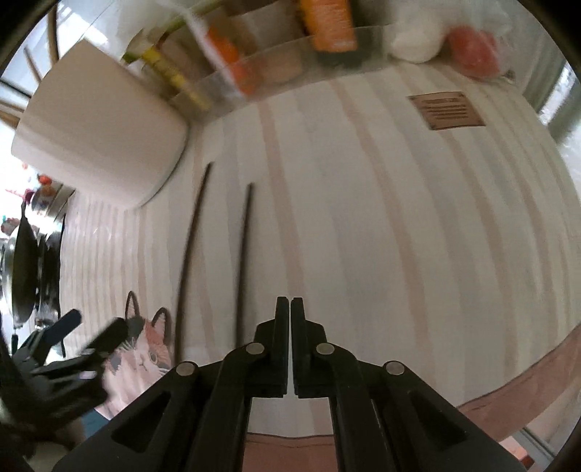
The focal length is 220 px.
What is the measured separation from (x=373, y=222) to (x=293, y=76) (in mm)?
179

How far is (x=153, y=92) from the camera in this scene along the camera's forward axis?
0.177 metres

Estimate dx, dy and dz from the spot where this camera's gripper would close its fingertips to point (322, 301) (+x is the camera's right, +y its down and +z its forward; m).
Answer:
(0.020, -0.001, 0.014)

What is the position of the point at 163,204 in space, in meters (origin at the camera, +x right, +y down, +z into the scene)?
(-0.137, -0.045, 0.211)

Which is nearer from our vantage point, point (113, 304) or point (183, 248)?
point (183, 248)

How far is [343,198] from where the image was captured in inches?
6.00

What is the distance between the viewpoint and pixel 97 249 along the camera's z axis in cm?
25.5

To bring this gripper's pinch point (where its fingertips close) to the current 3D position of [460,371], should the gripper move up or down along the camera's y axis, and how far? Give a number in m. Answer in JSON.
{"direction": "down", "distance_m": 0.048}

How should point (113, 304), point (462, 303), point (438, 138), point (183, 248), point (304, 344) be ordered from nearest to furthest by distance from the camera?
point (304, 344)
point (462, 303)
point (438, 138)
point (183, 248)
point (113, 304)

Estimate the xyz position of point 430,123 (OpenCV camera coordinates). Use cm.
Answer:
(11.7, -10.3, 14.0)

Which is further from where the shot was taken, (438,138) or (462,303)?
(438,138)

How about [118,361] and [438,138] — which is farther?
[118,361]

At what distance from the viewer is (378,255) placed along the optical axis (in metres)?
0.138

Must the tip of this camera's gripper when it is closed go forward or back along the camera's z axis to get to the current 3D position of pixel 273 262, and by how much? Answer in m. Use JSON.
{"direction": "forward", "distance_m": 0.030}

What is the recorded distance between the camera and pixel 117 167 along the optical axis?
172 millimetres

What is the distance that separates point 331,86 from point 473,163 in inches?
5.81

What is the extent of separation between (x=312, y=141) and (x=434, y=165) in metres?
0.099

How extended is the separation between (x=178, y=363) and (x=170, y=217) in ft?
0.468

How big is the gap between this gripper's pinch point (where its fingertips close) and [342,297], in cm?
3.5

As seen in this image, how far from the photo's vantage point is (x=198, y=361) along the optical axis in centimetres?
16.3

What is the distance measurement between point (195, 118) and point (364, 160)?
20.6 cm

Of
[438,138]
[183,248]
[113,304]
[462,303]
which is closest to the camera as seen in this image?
[462,303]

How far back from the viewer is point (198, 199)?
0.195m

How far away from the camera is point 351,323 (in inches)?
5.30

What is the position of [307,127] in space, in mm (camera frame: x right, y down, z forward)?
(14, -103, 174)

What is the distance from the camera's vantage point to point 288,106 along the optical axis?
7.29 inches
